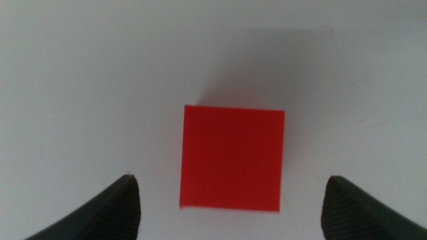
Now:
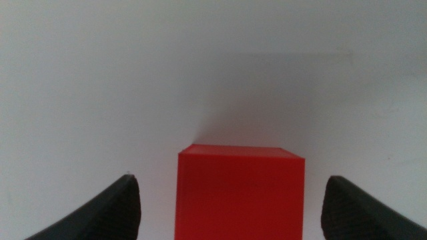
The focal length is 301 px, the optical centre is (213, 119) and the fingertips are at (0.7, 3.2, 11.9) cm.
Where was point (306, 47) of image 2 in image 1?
[294, 24]
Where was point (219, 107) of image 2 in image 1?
[218, 74]
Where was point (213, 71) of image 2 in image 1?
[213, 44]
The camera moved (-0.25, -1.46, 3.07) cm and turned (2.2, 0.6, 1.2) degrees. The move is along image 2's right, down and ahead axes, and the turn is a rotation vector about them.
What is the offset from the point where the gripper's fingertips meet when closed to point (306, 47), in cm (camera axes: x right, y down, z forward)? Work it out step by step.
Match in image 1: (294, 24)
Lens distortion: small
Corrected for the turn = (294, 24) rotated by (-2.2, -0.6, -1.2) degrees = (288, 35)
Shift in x = 288 - 306 = -18 px
Pixels from centre = 288 - 213 = 75 px
Depth = (focal length * move right - pixels from centre * move ahead) / shift = (301 * (-0.25) - 75 * 3.07) / (-18) = (-75.25 - 230.25) / (-18) = -305.5 / (-18) = 17.0 cm
Right of the camera = (x - centre x) * depth / focal length = (306 - 213) * 17.0 / 301 = 5.3 cm
Down from the camera = (y - centre y) * depth / focal length = (47 - 119) * 17.0 / 301 = -4.1 cm
From the fingertips = (right, down, depth) - fingertips = (5.3, -4.1, 17.0) - (0.7, 3.2, 11.9) = (4.6, -7.3, 5.1) cm
Between the fingers? no
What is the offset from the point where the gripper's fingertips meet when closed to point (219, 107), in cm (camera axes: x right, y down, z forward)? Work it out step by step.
Match in image 1: (218, 74)
Lens distortion: small
Corrected for the turn = (218, 74) rotated by (-2.2, -0.6, -1.2) degrees = (214, 86)
Shift in y = 86 - 107 = -21 px
Pixels from centre = 86 - 119 = -33 px
Depth = (focal length * move down - pixels from centre * move ahead) / shift = (301 * (-1.46) - (-33) * 3.07) / (-21) = (-439.46 - (-101.31)) / (-21) = -338.15 / (-21) = 16.1 cm
Right of the camera = (x - centre x) * depth / focal length = (219 - 213) * 16.1 / 301 = 0.3 cm
Down from the camera = (y - centre y) * depth / focal length = (107 - 119) * 16.1 / 301 = -0.6 cm
From the fingertips = (right, down, depth) - fingertips = (0.3, -0.6, 16.1) - (0.7, 3.2, 11.9) = (-0.4, -3.8, 4.2) cm
Between the fingers? no
